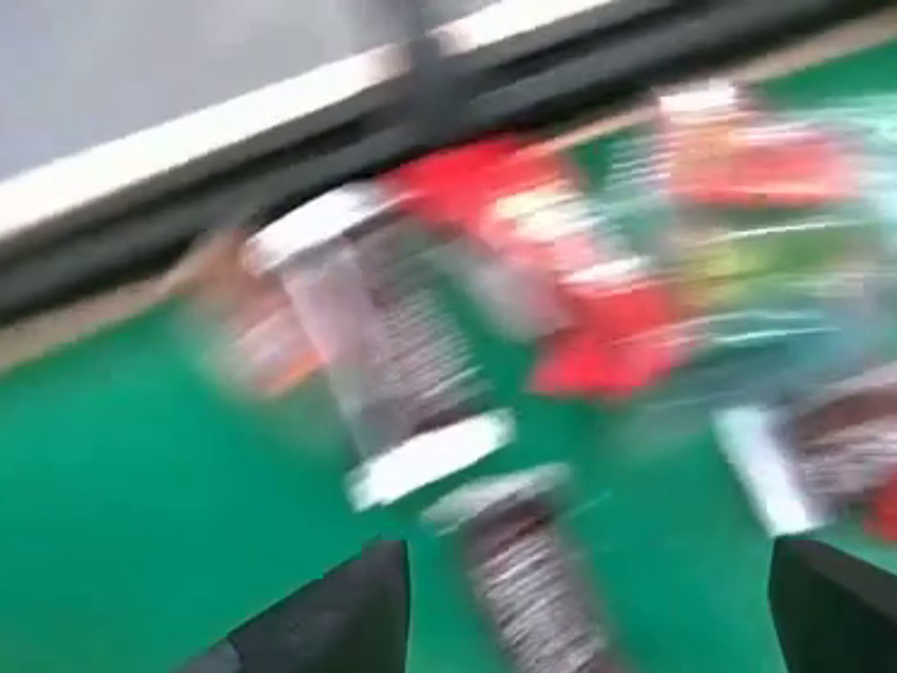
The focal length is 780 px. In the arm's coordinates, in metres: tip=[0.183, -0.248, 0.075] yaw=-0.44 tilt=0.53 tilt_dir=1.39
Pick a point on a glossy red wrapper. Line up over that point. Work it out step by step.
Glossy red wrapper: pixel (493, 189)
Going straight down, the gripper lands at: (625, 562)
Offset right in the image ≈ -0.029 m
Offset up in the image ≈ 0.087 m
Image right, in the arm's axes = (cos(yaw), sin(yaw)) = (cos(-0.44), sin(-0.44)) = (0.905, -0.426)
Image up, in the arm's axes = (-sin(yaw), cos(yaw)) = (0.426, 0.905)
Move = offset right × image right + offset up × image up = -0.029 × (0.905, -0.426) + 0.087 × (0.426, 0.905) = (0.011, 0.091) m
Target = tip + move = (0.183, -0.248) + (0.011, 0.091) = (0.194, -0.157) m
Length of the move = √(0.011² + 0.091²) = 0.092 m
Lined up to begin with (within 0.02 m)? 0.092 ≥ 0.02, so no
